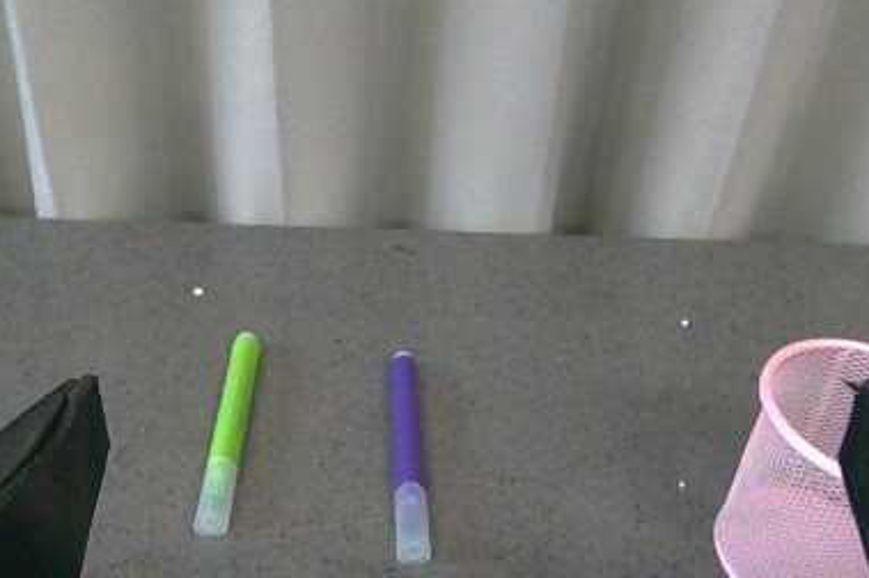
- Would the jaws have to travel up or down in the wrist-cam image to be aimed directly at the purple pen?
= down
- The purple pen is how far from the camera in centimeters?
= 43.0
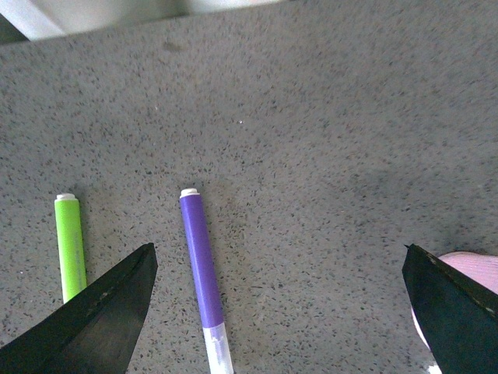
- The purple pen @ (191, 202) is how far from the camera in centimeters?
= 22.3
